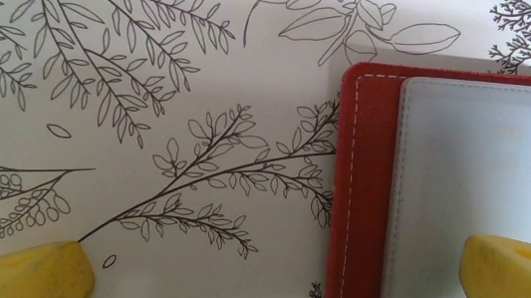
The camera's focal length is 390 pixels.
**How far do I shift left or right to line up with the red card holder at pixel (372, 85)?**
Right by 2.4 centimeters

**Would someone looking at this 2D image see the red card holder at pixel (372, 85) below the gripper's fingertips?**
No

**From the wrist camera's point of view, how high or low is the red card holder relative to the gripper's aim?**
Up by 3.7 centimeters

